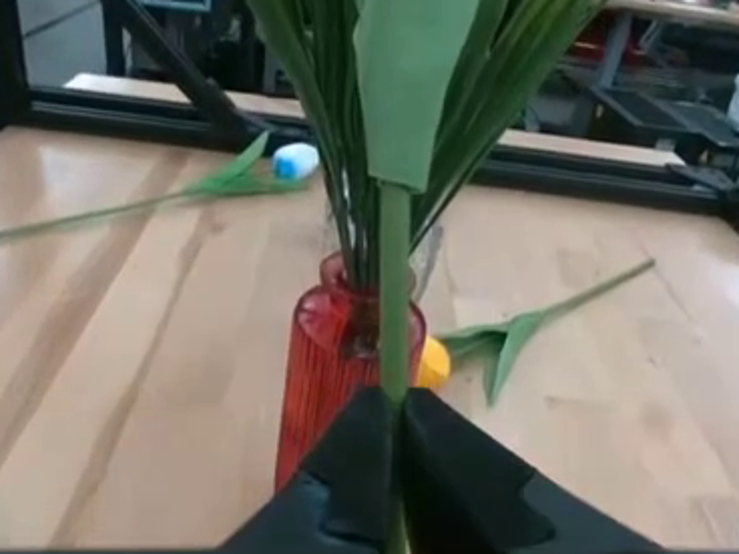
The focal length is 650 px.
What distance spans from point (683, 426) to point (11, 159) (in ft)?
1.841

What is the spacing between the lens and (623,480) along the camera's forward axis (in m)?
0.347

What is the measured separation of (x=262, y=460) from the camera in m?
0.320

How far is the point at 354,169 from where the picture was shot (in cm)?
18.9

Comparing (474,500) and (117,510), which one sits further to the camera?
(117,510)

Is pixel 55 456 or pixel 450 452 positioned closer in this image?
pixel 450 452

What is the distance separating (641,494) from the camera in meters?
0.341

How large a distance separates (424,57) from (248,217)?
437 millimetres

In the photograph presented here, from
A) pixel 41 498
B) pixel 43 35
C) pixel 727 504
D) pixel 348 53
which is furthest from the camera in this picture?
pixel 43 35

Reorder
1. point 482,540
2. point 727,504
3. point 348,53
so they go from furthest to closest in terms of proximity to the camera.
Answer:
1. point 727,504
2. point 348,53
3. point 482,540

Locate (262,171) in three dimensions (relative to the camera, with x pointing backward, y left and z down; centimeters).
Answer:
(-59.1, 9.9, -9.5)

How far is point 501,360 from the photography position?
413 mm

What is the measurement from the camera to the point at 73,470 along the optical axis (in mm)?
296

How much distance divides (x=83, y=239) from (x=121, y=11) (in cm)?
23.3

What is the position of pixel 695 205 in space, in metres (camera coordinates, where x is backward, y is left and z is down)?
(-0.663, -0.322, -0.070)

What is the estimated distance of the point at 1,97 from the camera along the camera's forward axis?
593mm

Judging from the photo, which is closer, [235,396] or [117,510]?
[117,510]

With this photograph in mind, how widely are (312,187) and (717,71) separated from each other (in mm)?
3236

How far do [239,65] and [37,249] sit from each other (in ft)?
8.016

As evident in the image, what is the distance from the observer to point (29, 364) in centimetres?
35.1

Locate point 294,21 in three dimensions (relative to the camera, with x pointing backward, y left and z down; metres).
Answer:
(-0.166, 0.019, -0.065)

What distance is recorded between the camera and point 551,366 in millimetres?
422

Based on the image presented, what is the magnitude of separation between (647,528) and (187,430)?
236mm
